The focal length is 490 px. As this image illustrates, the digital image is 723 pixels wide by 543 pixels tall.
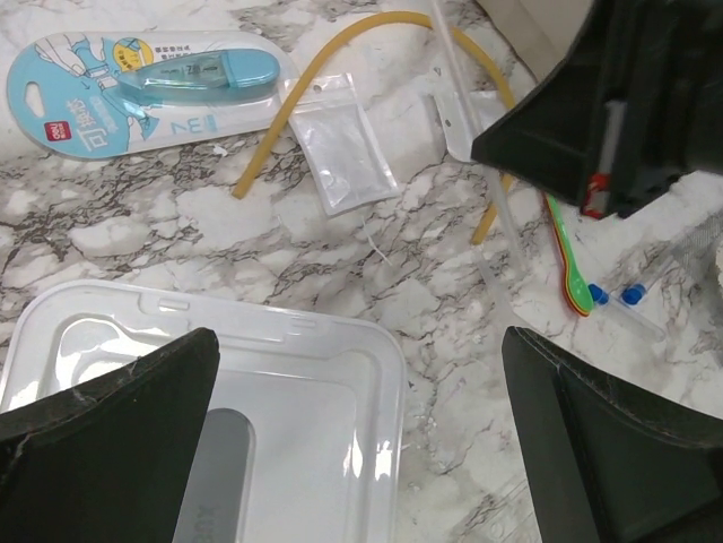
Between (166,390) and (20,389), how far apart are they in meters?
0.182

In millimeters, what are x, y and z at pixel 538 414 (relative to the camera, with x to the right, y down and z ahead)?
(43, 35, 116)

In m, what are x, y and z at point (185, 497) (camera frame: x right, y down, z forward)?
(-0.091, 0.117, 0.256)

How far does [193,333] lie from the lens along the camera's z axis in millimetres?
136

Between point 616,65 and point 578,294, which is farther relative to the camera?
point 578,294

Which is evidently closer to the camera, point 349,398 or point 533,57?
point 349,398

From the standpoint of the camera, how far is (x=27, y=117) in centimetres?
28.4

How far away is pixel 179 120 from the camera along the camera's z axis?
0.310 metres

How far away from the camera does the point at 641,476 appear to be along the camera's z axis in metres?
0.071

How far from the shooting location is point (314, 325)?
30.0cm

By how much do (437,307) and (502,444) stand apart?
0.106m

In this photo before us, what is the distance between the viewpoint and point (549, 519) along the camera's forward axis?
0.109 meters

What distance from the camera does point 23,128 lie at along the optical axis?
283mm

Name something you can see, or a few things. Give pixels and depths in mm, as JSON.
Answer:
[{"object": "white lid", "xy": [288, 453], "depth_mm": 278}]

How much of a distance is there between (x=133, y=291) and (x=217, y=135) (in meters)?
0.112

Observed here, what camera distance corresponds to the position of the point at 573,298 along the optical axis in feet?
1.229

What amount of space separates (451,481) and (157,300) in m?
0.216

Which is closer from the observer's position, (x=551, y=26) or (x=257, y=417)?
(x=257, y=417)
